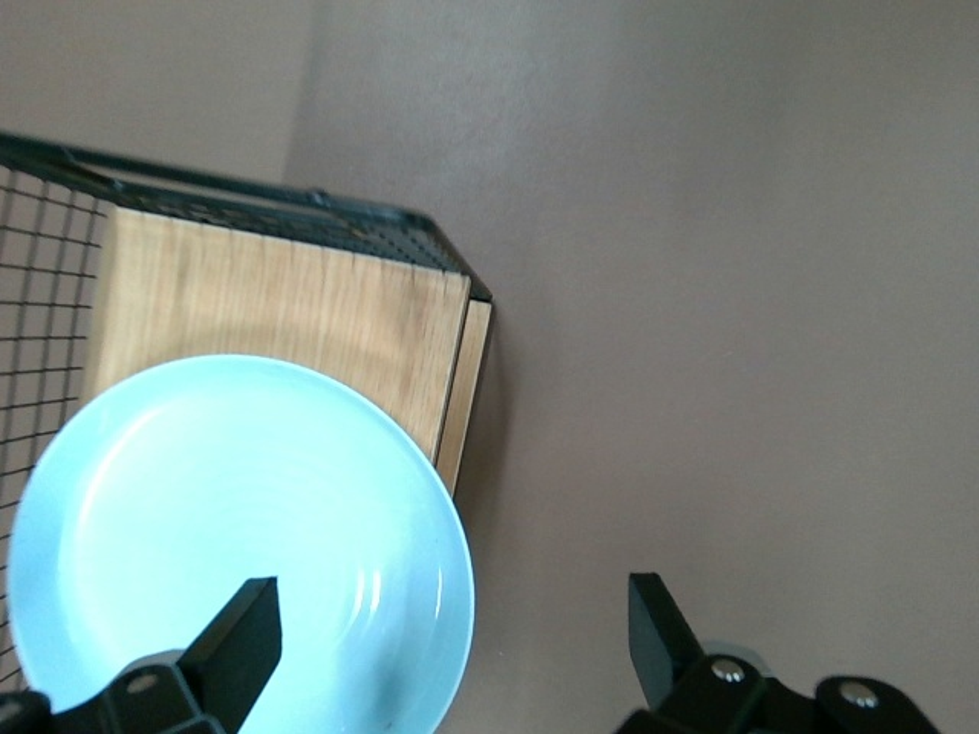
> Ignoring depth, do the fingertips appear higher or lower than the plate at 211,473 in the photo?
lower
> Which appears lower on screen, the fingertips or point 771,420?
the fingertips
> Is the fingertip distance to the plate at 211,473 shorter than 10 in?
yes
